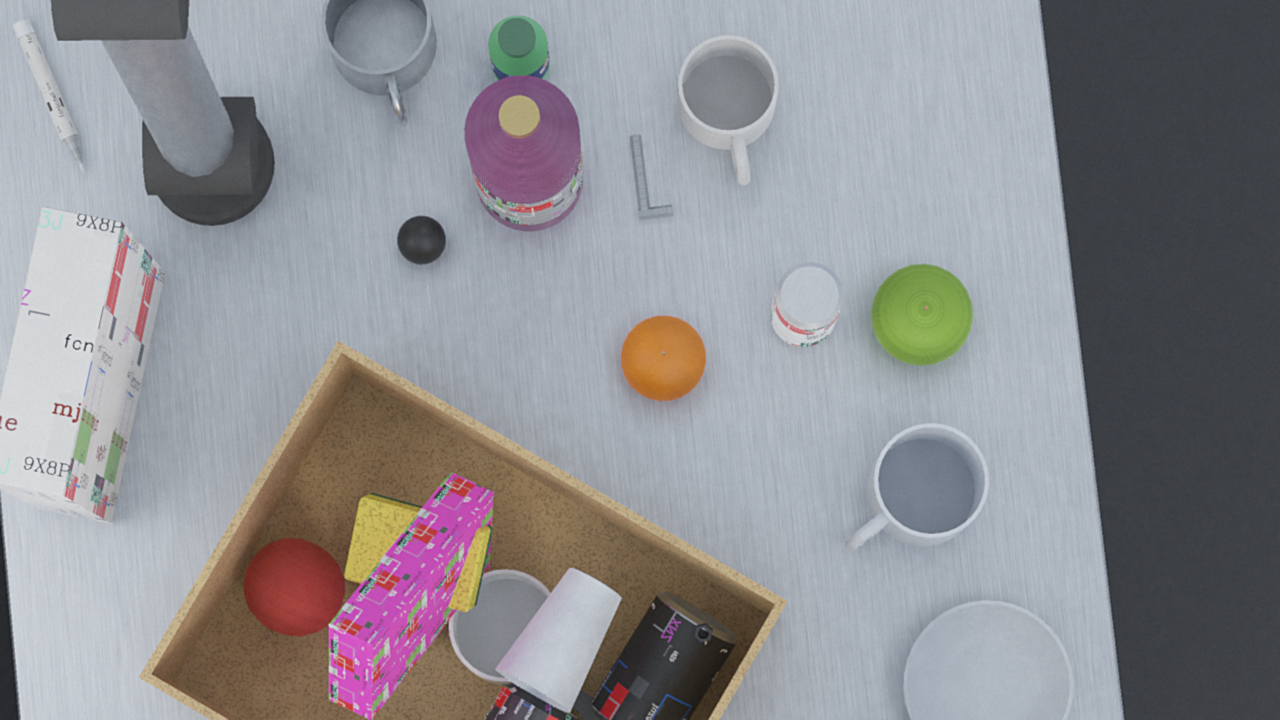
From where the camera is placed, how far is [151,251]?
3.500 metres

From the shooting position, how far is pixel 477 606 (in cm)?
345.9

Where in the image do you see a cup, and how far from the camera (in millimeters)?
(561, 640), 3297 millimeters

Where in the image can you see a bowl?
(988, 667)

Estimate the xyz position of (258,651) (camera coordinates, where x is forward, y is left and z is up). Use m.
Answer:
(3.462, 0.306, -0.234)

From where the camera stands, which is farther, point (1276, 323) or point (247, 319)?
point (1276, 323)

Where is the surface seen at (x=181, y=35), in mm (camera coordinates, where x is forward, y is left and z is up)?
(2873, 306, 216)

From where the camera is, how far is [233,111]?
11.099ft

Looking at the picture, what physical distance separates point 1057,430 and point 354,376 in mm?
570

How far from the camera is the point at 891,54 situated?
351.8 centimetres

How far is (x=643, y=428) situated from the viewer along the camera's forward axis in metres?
3.485

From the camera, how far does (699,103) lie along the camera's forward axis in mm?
3509

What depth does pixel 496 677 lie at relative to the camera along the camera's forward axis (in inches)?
133.05

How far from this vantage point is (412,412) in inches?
137.12

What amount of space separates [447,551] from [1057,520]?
52.0 cm

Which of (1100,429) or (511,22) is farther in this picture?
(1100,429)

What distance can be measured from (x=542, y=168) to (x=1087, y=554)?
1.878 feet

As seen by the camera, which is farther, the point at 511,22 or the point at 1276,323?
the point at 1276,323

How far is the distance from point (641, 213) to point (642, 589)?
0.305m
